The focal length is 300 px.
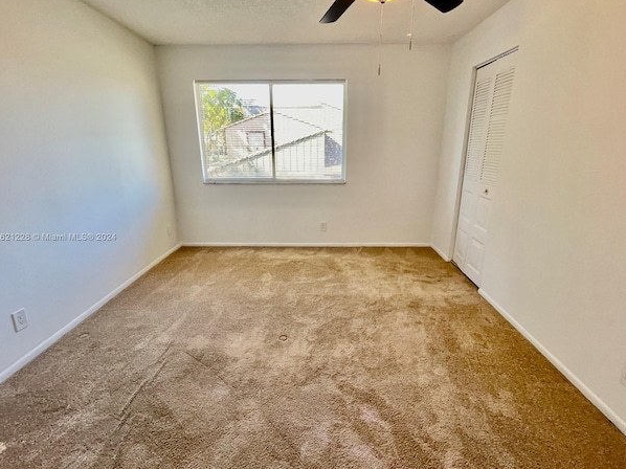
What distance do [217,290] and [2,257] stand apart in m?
1.47

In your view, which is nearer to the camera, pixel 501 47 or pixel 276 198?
pixel 501 47

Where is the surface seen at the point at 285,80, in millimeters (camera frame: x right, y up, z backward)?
(-322, 1800, -3576)

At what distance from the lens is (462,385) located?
1709mm

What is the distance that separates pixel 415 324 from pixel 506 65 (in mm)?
2214

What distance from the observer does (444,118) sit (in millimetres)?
3634

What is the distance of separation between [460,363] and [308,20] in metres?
3.02

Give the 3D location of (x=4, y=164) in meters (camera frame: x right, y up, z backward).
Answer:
(-1.80, 0.41, -1.81)

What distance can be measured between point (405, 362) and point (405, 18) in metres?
2.83

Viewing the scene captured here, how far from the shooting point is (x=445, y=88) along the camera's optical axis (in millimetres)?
3558

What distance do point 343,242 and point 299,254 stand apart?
663mm

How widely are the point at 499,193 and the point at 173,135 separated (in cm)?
359

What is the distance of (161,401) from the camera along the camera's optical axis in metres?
1.63

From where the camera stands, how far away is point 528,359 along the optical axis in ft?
6.31

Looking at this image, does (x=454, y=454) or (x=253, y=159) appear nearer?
(x=454, y=454)

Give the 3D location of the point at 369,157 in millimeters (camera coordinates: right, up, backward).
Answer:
(695, 951, -3769)

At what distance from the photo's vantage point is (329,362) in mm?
1918

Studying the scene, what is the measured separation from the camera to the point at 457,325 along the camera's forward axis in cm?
230

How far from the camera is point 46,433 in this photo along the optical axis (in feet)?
4.74

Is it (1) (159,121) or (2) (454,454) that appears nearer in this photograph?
(2) (454,454)

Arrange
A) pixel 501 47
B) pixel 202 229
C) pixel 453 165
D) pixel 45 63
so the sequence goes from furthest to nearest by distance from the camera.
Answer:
1. pixel 202 229
2. pixel 453 165
3. pixel 501 47
4. pixel 45 63

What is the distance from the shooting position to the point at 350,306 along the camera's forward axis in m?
2.59

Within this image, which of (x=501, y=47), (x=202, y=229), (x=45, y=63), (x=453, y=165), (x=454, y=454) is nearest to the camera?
(x=454, y=454)
